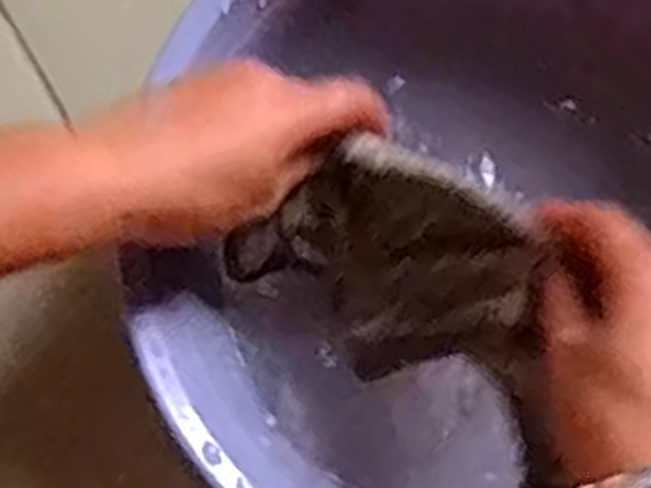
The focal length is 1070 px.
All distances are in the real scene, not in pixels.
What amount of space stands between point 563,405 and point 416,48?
9.71 inches

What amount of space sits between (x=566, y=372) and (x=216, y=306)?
0.22m

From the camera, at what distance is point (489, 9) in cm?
54.2

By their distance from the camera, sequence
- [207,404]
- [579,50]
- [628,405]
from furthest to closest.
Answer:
[579,50] > [207,404] > [628,405]

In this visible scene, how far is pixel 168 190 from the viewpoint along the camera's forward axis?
1.292 feet

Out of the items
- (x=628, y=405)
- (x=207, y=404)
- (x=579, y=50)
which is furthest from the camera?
(x=579, y=50)

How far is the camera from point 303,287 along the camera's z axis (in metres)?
0.54

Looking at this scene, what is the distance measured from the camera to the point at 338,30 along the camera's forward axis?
0.54 m

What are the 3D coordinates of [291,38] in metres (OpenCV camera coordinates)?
(-0.017, -0.103, 0.527)

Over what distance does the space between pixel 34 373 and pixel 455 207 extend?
25.8 centimetres

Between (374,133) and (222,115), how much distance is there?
7.8cm

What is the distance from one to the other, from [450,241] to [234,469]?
5.28 inches

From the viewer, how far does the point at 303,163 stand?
1.491ft

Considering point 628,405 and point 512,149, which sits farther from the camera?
point 512,149

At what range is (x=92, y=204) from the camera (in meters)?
0.38

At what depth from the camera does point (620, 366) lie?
35.3cm

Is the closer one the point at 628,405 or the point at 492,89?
the point at 628,405

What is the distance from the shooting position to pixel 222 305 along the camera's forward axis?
538 mm

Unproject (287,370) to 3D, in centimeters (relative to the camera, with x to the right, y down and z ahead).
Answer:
(-1.9, 6.3, 54.0)

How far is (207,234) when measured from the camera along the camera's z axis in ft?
1.36

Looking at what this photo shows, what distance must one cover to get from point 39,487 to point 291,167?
257 mm

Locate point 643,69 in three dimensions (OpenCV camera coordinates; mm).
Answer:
(162, -89, 533)
